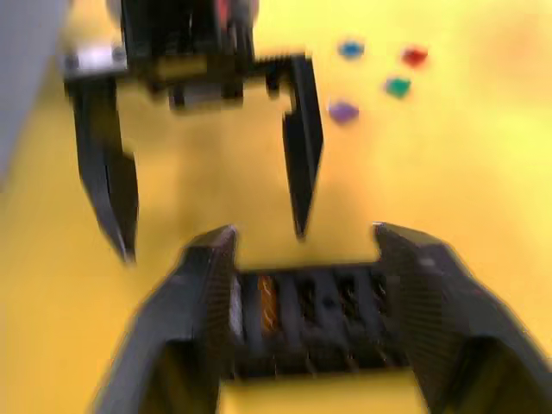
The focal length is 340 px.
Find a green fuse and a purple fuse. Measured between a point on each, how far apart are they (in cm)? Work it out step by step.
Green fuse: pixel (398, 86), depth ~ 25.0 cm
Purple fuse: pixel (341, 111), depth ~ 23.8 cm
Offset across the image ~ 4.9 cm
Depth offset = 25.0 - 23.8 = 1.2 cm
Total distance = sqrt(offset across the image**2 + depth offset**2) = sqrt(4.9**2 + 1.2**2) = 5.0 cm
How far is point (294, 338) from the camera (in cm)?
13.8
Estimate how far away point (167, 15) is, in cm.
13.2
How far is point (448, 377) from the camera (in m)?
0.064
